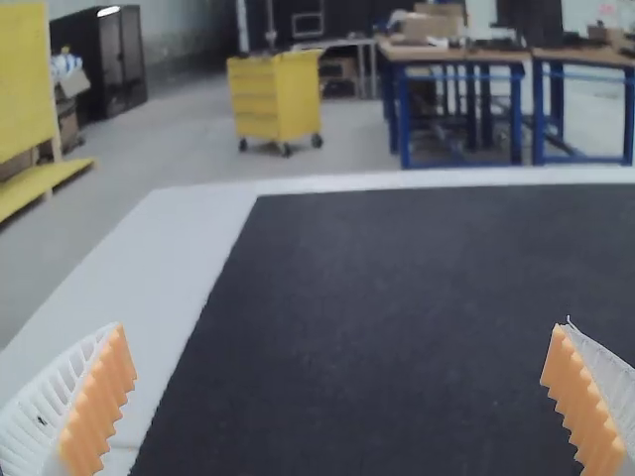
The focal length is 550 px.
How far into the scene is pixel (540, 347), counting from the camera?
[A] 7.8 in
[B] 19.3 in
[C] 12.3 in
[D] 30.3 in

[B] 19.3 in

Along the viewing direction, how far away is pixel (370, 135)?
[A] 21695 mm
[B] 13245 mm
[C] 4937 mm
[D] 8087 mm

[C] 4937 mm

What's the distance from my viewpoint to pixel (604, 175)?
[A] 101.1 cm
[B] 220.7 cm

[A] 101.1 cm

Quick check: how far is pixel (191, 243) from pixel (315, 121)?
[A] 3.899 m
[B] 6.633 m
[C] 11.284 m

[A] 3.899 m

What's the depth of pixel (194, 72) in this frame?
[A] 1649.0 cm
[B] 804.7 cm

[B] 804.7 cm

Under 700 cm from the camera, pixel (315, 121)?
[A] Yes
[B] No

[A] Yes

